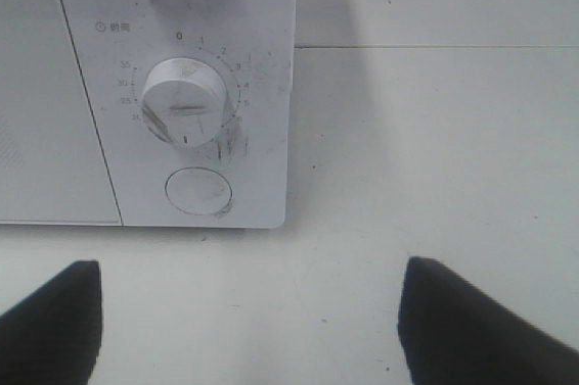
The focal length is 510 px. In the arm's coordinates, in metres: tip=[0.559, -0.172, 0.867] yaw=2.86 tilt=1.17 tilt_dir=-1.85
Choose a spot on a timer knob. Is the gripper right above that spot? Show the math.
Timer knob: at (185, 102)
Where the gripper would land: below the image
Gap right in the image: about -0.026 m
Gap up in the image: about 0.109 m
Image right, in the arm's axes = (cos(yaw), sin(yaw)) = (cos(2.86), sin(2.86)) = (-0.961, 0.278)
Image up, in the arm's axes = (-sin(yaw), cos(yaw)) = (-0.278, -0.961)
Move = gap right * image right + gap up * image up = -0.026 * (-0.961, 0.278) + 0.109 * (-0.278, -0.961) = (-0.005, -0.112) m
New position = tip + move = (0.559, -0.172) + (-0.005, -0.112) = (0.554, -0.284) m
Distance to move = sqrt((-0.005)^2 + (-0.112)^2) = 0.112 m
Lined up (within 0.02 m)? 0.112 >= 0.02, so no
